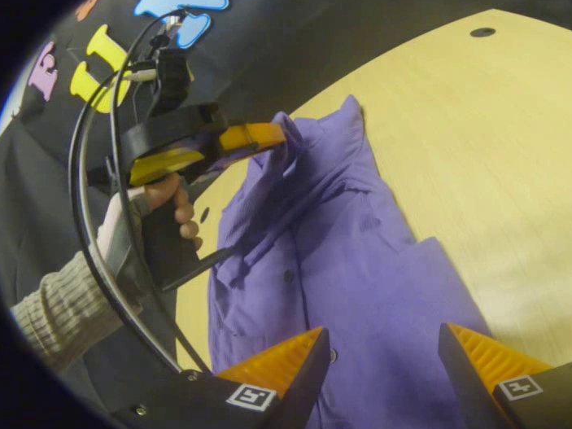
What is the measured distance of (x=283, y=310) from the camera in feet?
1.005

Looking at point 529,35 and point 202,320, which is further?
point 202,320

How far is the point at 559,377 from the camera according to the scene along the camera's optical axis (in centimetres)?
3.4

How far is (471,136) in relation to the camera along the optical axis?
0.221 meters

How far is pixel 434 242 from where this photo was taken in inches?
7.54

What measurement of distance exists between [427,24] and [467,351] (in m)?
0.689

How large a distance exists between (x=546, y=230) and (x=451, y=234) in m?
0.087

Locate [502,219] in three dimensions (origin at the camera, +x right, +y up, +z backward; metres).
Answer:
(0.178, -0.005, -0.163)

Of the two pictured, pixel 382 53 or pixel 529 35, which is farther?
pixel 382 53

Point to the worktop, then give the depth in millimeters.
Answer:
[569,181], 119 millimeters

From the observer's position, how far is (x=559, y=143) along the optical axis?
0.134 metres

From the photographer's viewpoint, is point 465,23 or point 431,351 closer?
point 431,351

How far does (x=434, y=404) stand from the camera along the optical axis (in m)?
0.127

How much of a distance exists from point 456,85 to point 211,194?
2.386 ft

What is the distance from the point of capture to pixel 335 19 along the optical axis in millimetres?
417

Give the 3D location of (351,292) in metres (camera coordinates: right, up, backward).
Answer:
(0.062, -0.089, -0.244)

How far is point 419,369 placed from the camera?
0.154 metres

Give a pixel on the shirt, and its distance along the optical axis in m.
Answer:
[342,254], 0.274 m

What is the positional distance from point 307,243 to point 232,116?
51.5cm
